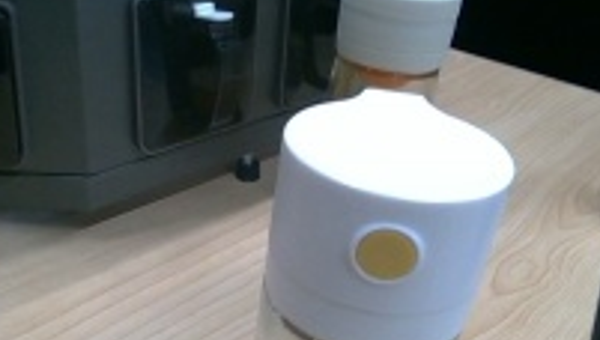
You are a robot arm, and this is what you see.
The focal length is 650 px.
Judging by depth only, is the spot at pixel (288, 260) nearer to the viewer than the spot at pixel (207, 25)? Answer yes or no.
Yes

How far away from the viewer does the spot at pixel (300, 281) sit?
About 20.7 cm from the camera.

Please report the distance between the lens and the spot at pixel (419, 22).
38.0 cm, roughly.

Which has more distance from the camera: the spot at pixel (261, 177) or the spot at pixel (123, 49)?
The spot at pixel (261, 177) is more distant.

camera to the spot at pixel (532, 147) distance pls
The camera is 63.9 cm from the spot at pixel (532, 147).

